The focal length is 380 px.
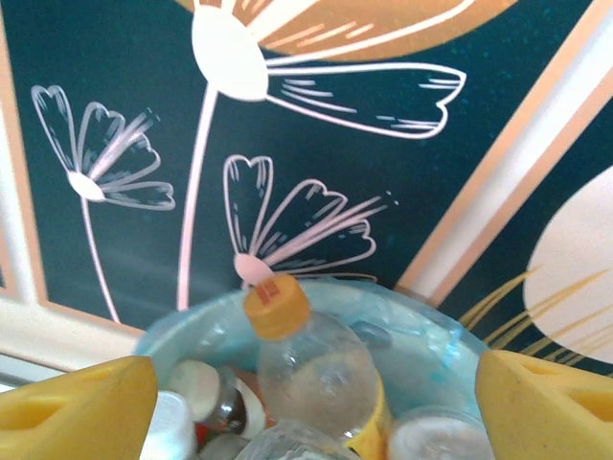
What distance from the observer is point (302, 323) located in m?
0.195

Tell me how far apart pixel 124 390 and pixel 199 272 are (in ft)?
0.861

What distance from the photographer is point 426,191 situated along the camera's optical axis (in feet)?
0.856

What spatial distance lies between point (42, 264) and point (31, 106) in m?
0.164

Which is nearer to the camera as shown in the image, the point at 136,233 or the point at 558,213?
the point at 558,213

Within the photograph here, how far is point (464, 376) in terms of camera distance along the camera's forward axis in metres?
0.247

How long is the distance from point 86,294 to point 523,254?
39.6cm

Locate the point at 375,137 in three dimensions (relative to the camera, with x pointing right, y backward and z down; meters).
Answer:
(0.045, -0.242, -0.062)

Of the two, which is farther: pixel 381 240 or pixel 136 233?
pixel 136 233

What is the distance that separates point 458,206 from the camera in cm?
26.5

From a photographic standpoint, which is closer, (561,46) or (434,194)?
(561,46)

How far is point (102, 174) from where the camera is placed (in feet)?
0.938

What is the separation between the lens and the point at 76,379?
77 mm

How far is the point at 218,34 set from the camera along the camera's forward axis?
217 mm

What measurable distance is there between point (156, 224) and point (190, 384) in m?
0.145

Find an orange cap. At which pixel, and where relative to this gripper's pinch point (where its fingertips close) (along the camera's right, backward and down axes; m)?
(278, 308), offset (-0.016, -0.091, 0.002)

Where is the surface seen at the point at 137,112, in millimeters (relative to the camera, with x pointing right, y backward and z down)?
(-113, -252, -81)

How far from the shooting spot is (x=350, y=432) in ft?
0.629
